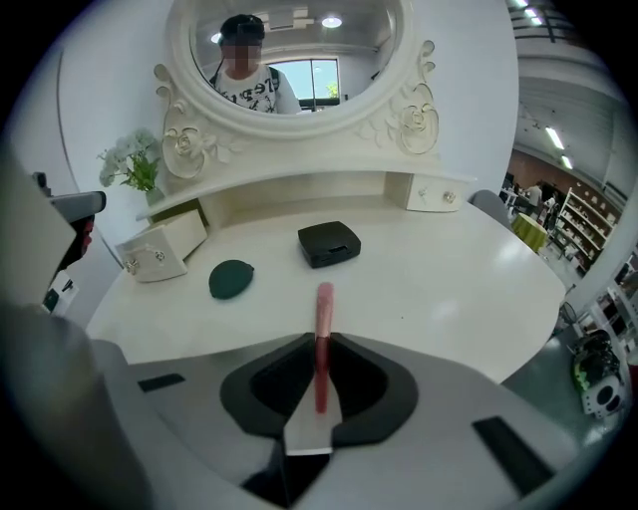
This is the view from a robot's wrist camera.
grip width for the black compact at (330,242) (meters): 0.067
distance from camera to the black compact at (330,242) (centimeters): 17.3
